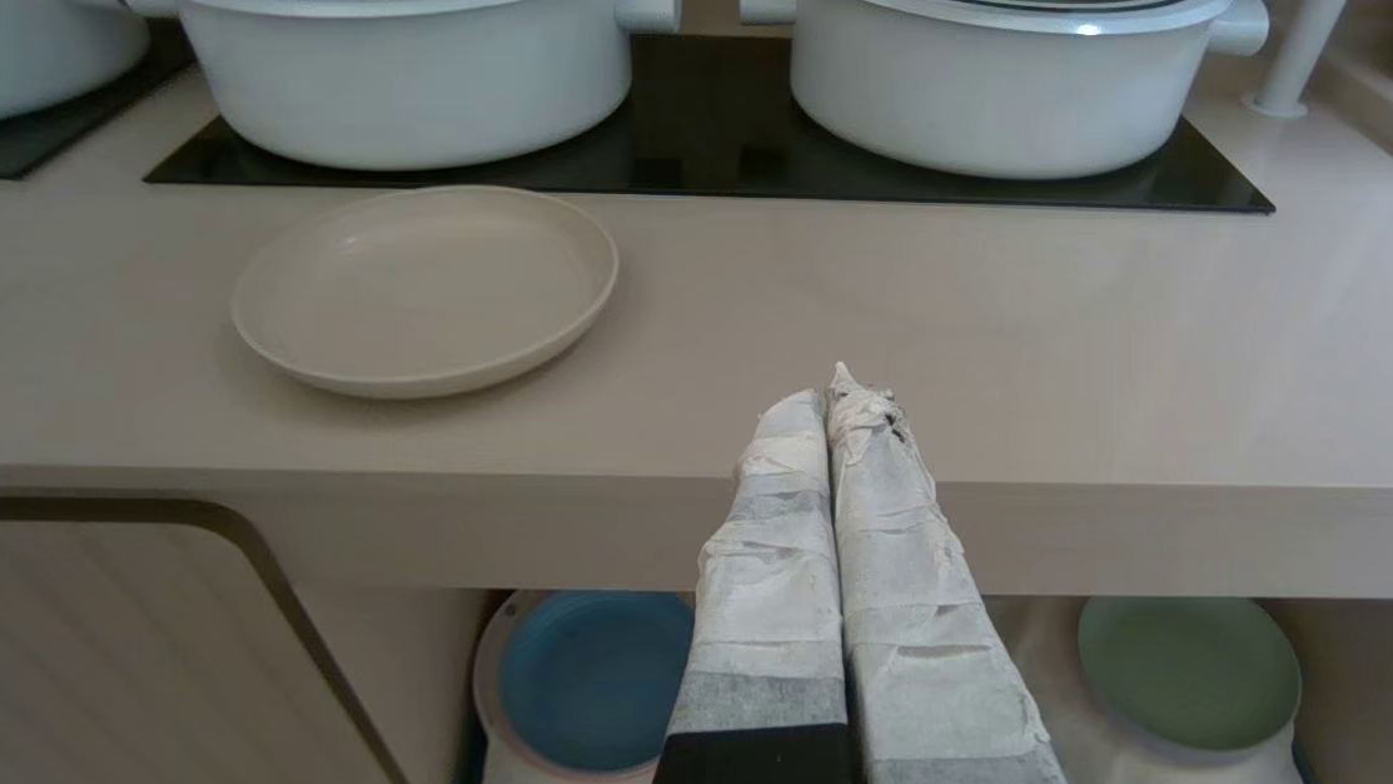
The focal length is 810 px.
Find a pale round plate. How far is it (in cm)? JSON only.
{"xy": [436, 286], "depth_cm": 45.2}
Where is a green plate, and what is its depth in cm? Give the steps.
Pixel: (1192, 668)
Edge pixels: (1088, 675), (1299, 675)
Span in pixels = 1299 - 1088 = 211 px
Physical span: about 17.9 cm
Depth = focal length * physical span / span in pixels = 810 * 17.9 / 211 = 68.7 cm
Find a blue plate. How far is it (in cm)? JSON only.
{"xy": [597, 649], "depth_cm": 74.9}
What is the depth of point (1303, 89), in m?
0.720
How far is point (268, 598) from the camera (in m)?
0.398
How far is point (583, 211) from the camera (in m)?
0.479
